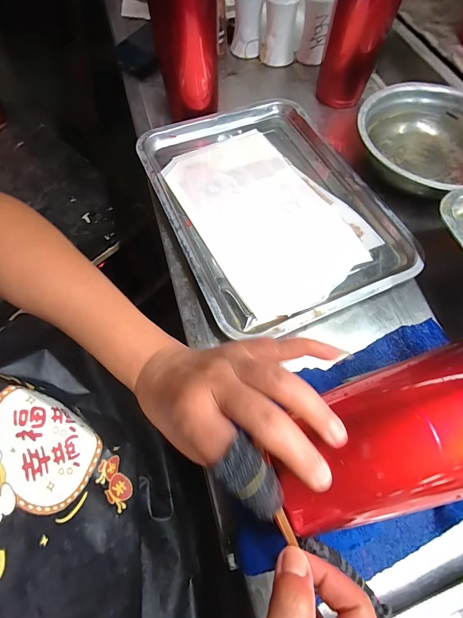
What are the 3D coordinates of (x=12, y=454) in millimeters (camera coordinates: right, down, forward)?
(-129, 86, 178)

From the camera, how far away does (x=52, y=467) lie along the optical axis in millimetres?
201

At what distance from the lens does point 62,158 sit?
68.4 cm

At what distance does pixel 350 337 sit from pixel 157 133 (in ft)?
1.227

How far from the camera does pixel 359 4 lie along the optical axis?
0.402m

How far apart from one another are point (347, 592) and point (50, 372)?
0.284 metres

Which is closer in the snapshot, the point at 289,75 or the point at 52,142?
the point at 289,75

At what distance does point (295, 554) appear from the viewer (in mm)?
173

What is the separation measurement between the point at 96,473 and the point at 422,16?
0.886 metres

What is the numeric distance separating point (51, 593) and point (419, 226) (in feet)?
1.613

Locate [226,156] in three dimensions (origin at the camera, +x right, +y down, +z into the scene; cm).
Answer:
(-0.7, -21.4, 42.3)

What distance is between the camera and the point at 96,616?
0.172 m

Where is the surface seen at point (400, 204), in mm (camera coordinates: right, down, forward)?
(226, -141, 403)

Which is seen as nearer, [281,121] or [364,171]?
[364,171]

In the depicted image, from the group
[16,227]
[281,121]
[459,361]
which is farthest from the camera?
[281,121]

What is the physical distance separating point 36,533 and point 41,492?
0.021 metres

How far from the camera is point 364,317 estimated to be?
0.336m

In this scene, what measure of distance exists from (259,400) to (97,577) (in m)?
0.154

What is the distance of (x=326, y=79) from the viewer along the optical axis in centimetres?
48.4

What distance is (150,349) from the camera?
0.232m

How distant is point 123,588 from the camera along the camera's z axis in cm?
19.5

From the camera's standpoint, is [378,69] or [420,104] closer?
[420,104]

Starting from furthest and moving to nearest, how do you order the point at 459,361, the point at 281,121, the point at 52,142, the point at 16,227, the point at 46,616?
the point at 52,142
the point at 281,121
the point at 16,227
the point at 459,361
the point at 46,616
